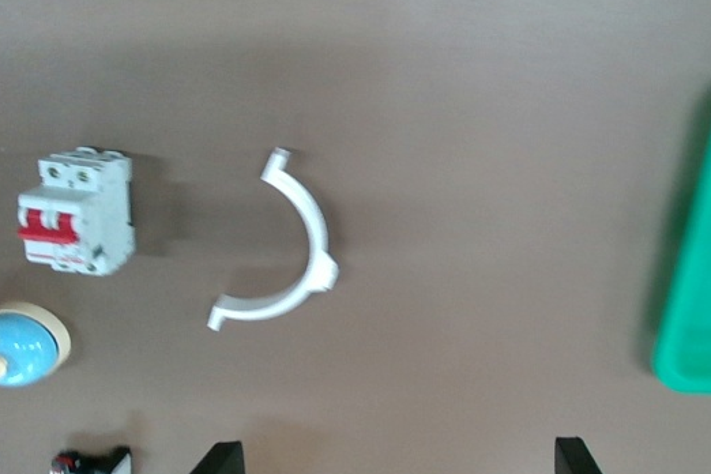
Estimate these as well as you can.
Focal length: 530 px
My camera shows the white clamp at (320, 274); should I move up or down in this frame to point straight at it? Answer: up
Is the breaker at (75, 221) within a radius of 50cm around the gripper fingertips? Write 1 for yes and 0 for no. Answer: 1
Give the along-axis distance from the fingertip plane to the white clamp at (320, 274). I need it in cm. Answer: 24.1cm
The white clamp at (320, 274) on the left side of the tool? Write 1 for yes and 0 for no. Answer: 1
